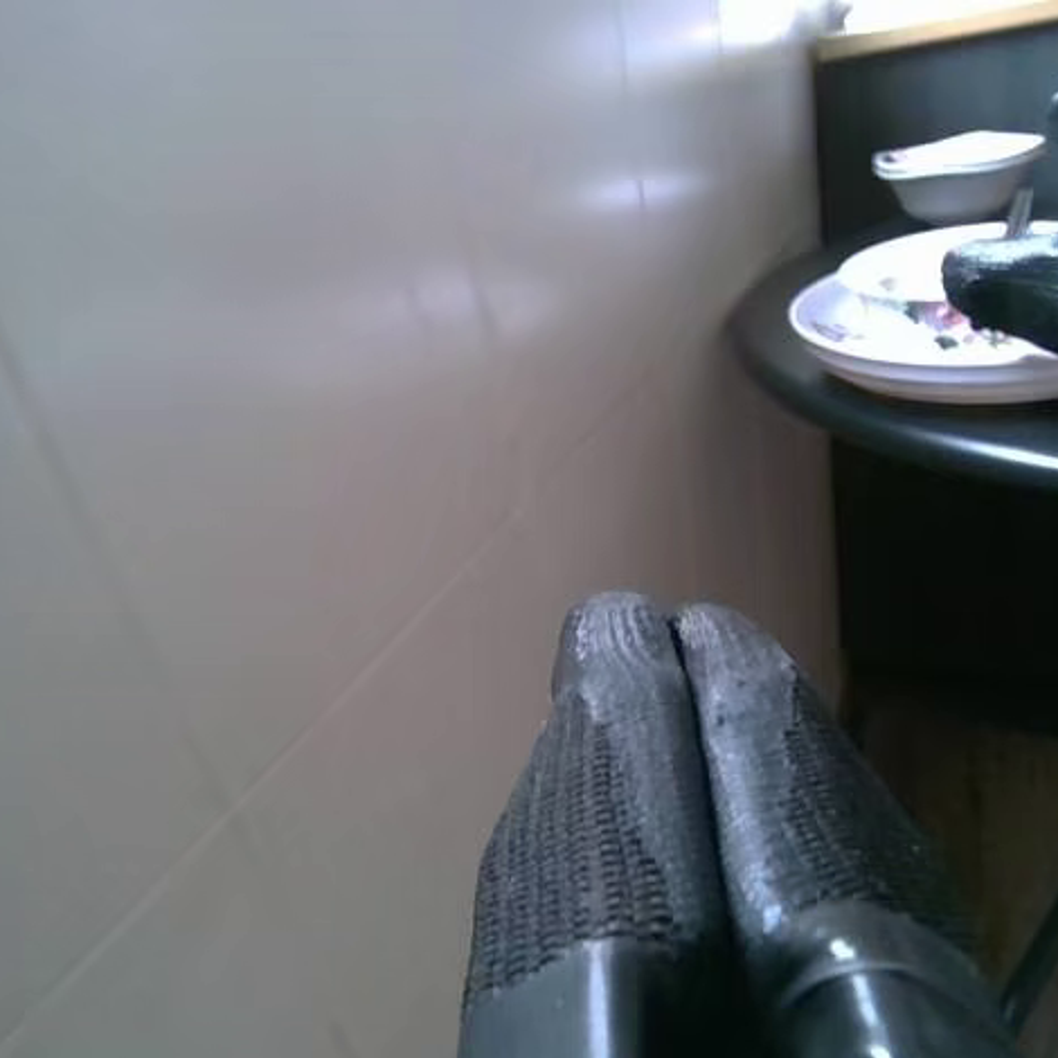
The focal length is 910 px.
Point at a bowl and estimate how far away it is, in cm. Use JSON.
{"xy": [948, 181], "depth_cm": 75.6}
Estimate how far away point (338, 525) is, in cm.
30.4
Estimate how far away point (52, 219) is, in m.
0.207
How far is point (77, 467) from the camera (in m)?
0.217
